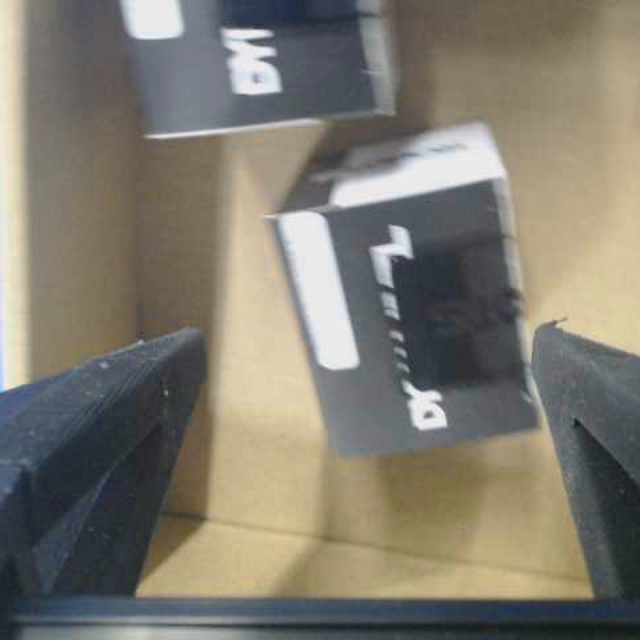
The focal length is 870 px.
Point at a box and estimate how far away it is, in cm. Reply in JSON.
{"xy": [398, 230], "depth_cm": 17.5}
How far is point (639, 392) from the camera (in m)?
0.113
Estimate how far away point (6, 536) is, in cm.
8.5
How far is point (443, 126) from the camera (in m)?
0.221
